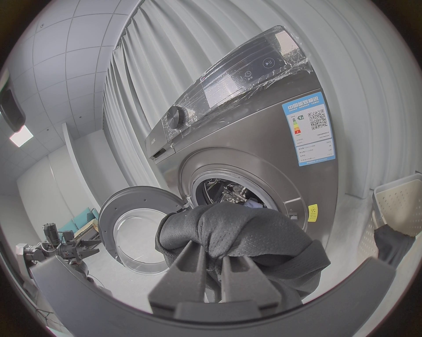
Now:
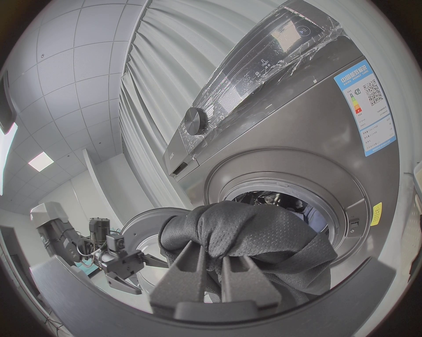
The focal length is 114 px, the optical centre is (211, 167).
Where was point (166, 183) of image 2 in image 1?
[144, 163]
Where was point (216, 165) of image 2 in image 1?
[189, 154]
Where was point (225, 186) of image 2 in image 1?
[194, 172]
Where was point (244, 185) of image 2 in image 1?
[208, 172]
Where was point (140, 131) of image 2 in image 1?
[124, 110]
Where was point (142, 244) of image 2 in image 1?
[121, 218]
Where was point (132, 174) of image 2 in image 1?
[111, 153]
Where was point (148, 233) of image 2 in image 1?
[127, 207]
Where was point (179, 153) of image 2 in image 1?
[160, 140]
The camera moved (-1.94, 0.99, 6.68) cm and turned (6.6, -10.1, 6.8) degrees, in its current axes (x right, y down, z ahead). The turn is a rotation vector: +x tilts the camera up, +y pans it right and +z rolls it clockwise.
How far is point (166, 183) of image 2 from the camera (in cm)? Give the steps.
Match in image 1: (144, 163)
Lens distortion: too large to triangulate
Depth ≈ 143.9 cm
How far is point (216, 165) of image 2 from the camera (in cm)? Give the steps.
Match in image 1: (189, 154)
Lens distortion: small
With the camera's turn undone = (189, 154) rotated by (-6.6, 10.1, -6.8) degrees = (209, 169)
Disparity in x = 209 - 216 = -7 px, too small to triangulate
Depth ≈ 26.2 cm
